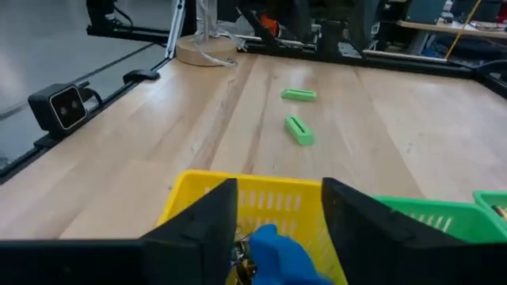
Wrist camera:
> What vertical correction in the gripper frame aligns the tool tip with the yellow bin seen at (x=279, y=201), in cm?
Down: 5.5 centimetres.
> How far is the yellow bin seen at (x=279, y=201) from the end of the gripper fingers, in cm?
9.3 centimetres.
